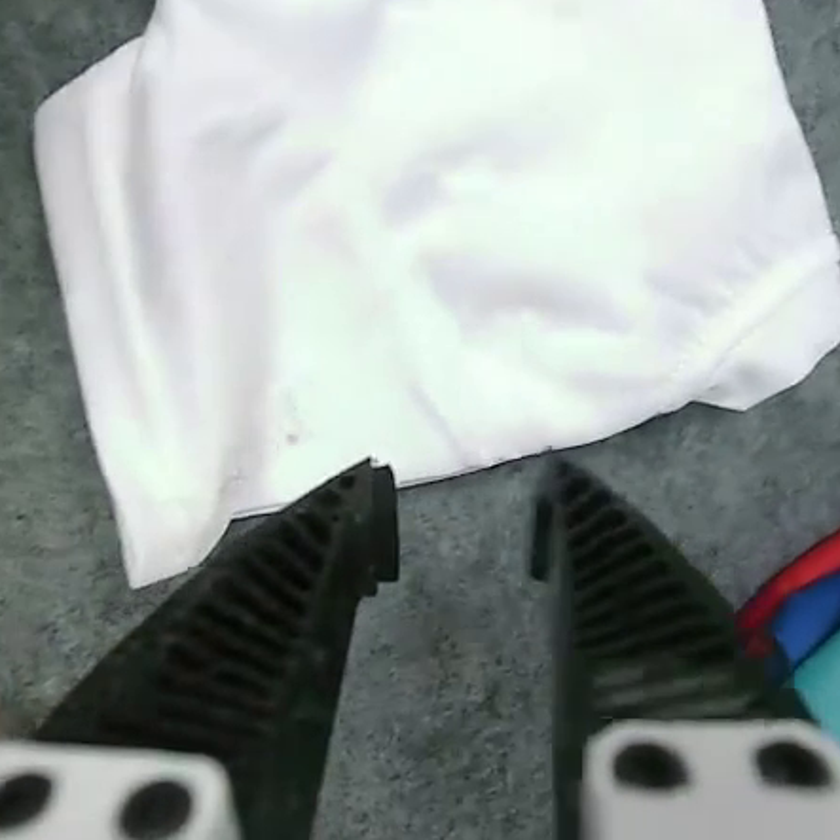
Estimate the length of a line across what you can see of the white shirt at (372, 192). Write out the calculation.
True span ~ 21.4 cm
Opposite edges: (61, 284), (779, 72)
Span in pixels = sqrt((779 - 61)**2 + (284 - 72)**2) = 749 px
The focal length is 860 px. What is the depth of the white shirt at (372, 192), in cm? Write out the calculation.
Distance from the camera = focal length * true span / span in pixels = 860 * 21.4 / 749 = 24.6 cm
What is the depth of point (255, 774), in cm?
7.9
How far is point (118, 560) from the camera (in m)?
0.212
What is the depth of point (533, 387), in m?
0.247
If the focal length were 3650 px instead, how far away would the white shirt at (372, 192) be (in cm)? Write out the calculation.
Distance from the camera = focal length * true span / span in pixels = 3650 * 21.4 / 749 = 104.3 cm
